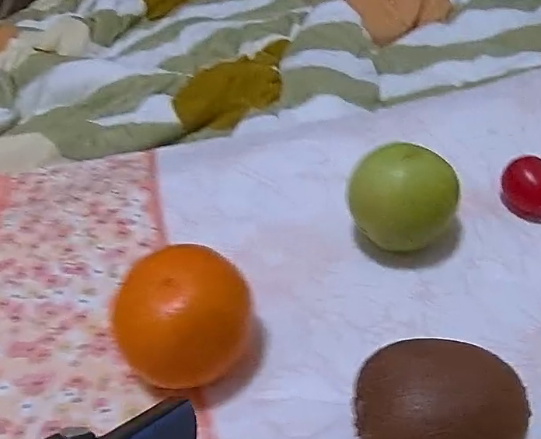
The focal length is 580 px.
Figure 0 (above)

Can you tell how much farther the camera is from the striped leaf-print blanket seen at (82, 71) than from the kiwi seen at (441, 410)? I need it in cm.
65.3 centimeters
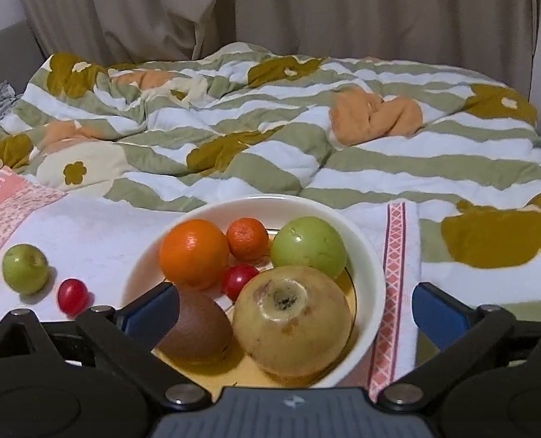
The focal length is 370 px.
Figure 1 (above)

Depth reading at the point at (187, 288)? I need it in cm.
25.6 centimeters
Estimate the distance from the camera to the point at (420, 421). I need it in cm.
5.0 centimeters
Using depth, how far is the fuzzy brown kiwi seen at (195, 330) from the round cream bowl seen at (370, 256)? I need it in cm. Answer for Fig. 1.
13.3 centimeters
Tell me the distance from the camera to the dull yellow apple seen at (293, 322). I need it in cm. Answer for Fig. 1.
19.8 centimeters
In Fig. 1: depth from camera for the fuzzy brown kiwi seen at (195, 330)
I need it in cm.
23.2 centimeters
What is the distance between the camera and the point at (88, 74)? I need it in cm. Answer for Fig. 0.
82.0 centimeters
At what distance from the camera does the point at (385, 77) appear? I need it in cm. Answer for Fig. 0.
79.8 centimeters
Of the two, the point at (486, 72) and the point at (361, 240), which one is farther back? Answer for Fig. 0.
the point at (486, 72)
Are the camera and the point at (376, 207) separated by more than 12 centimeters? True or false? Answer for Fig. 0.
true
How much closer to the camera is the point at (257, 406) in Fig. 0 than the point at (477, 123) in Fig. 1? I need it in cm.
51.6 centimeters
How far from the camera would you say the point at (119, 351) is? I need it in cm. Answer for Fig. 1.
7.4 centimeters
